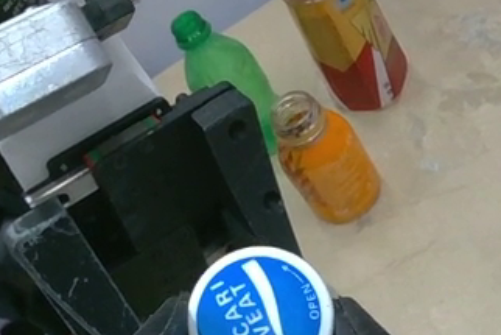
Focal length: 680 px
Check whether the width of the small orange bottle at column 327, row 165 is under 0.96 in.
No.
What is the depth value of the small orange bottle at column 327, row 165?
19.8 in.
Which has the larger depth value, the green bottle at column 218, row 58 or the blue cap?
The green bottle.
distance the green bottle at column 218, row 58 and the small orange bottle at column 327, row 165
5.3 in.
